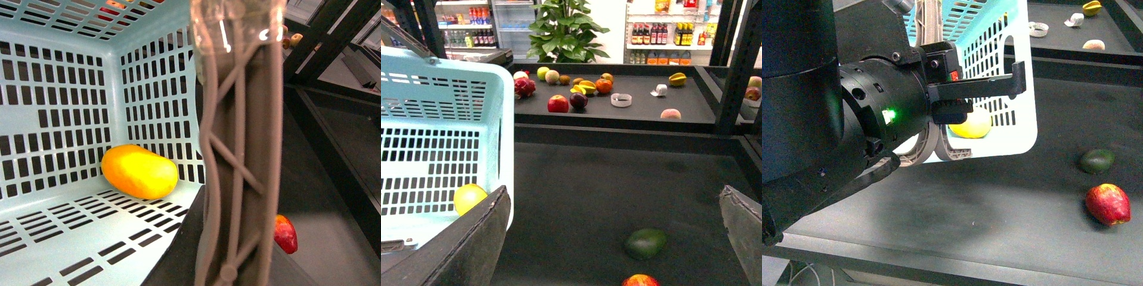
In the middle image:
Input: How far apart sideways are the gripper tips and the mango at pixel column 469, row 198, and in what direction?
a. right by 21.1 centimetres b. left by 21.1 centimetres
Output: b. left by 21.1 centimetres
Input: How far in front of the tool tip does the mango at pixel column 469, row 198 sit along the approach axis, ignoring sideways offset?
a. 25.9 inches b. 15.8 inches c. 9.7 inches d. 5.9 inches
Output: c. 9.7 inches
